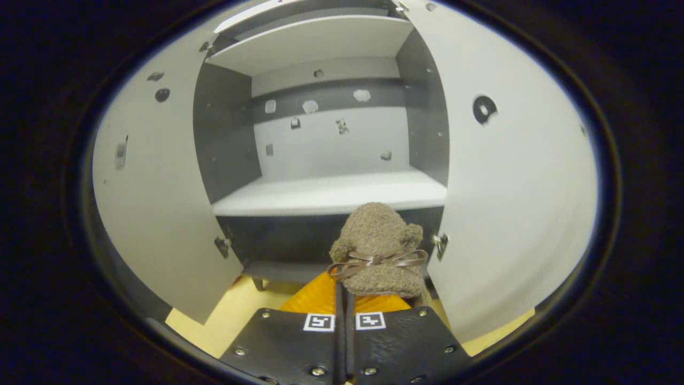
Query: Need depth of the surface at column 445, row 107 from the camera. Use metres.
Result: Around 0.227 m.
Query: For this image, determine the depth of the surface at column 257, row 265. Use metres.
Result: 0.376 m, roughly.
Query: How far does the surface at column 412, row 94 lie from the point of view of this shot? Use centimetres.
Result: The surface at column 412, row 94 sits about 36.5 cm away.
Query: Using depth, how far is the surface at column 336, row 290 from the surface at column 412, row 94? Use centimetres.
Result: approx 50.8 cm
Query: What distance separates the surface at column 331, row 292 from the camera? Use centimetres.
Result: I'd say 9.9 cm.
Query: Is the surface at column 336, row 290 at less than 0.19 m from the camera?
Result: yes
